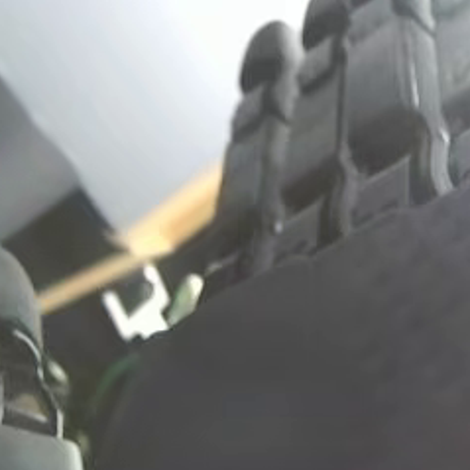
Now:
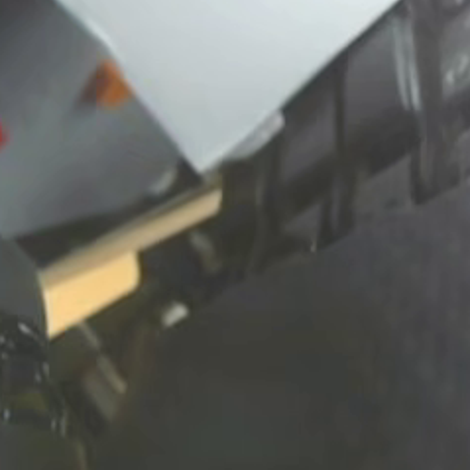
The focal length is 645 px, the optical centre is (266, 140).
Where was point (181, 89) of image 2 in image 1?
[114, 193]
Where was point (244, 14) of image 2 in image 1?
[158, 155]
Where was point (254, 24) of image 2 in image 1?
[164, 161]
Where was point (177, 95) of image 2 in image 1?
[111, 196]
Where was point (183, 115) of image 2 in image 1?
[113, 208]
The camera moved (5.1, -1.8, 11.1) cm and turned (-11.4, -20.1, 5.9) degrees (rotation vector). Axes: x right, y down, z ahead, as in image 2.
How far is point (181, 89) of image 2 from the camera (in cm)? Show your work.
Same point in image 1: (114, 193)
Lens distortion: small
Without the rotation = (114, 193) rotated by (11.4, 20.1, -5.9) degrees = (343, 67)
Disparity in x = 343 - 181 = 162 px
Pixels from centre = 343 - 266 = 77 px
Depth = (focal length * move right - pixels from centre * move ahead) / disparity = (645 * 5.1 - 77 * 11.1) / 162 = (3289.5 - 854.7) / 162 = 2434.8 / 162 = 15.0 cm
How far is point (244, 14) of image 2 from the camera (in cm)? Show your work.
Same point in image 1: (158, 155)
Lens distortion: small
Without the rotation = (158, 155) rotated by (11.4, 20.1, -5.9) degrees = (382, 24)
Disparity in x = 382 - 244 = 138 px
Pixels from centre = 382 - 266 = 116 px
Depth = (focal length * move right - pixels from centre * move ahead) / disparity = (645 * 5.1 - 116 * 11.1) / 138 = (3289.5 - 1287.6) / 138 = 2001.9 / 138 = 14.5 cm
